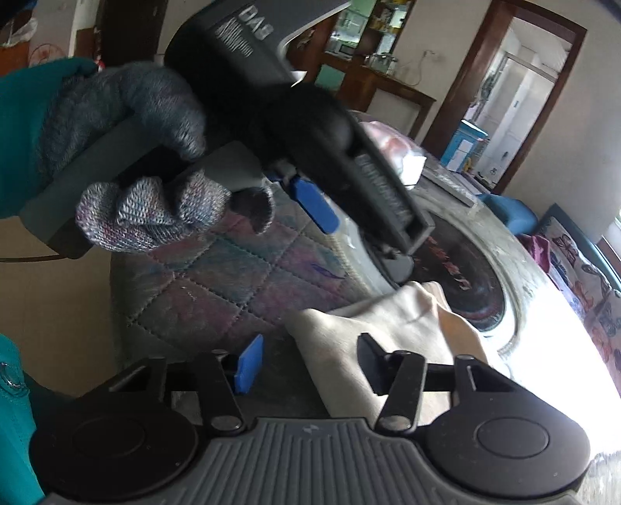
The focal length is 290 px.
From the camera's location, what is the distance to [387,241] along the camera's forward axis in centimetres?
13.1

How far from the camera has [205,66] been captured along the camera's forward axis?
0.289ft

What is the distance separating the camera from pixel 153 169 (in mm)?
107

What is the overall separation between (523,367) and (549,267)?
1335mm

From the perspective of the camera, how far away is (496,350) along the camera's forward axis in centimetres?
25.1

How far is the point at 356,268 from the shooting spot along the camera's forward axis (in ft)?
0.890

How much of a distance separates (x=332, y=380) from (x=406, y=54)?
2998 millimetres

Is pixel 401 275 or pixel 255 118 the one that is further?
pixel 401 275

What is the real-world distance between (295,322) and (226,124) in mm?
128

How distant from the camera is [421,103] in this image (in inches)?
81.19

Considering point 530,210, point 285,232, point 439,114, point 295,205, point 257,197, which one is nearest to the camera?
point 257,197

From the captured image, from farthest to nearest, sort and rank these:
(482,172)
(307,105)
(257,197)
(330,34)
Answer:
1. (482,172)
2. (330,34)
3. (257,197)
4. (307,105)

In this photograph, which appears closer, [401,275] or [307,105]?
[307,105]

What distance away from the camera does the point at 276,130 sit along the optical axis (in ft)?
0.344

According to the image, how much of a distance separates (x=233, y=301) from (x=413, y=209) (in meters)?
0.140

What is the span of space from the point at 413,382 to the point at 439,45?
9.347 feet

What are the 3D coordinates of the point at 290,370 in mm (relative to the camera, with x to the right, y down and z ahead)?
(-13, 66, 180)

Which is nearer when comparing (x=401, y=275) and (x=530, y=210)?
(x=401, y=275)

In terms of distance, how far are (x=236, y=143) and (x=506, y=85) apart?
4.585 meters

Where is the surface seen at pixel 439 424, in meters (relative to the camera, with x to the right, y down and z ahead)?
(0.028, 0.034, 0.052)

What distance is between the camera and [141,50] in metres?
2.582

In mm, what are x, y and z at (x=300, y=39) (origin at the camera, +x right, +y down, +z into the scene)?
(-147, -3455, 3370)

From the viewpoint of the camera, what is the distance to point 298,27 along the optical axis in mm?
93
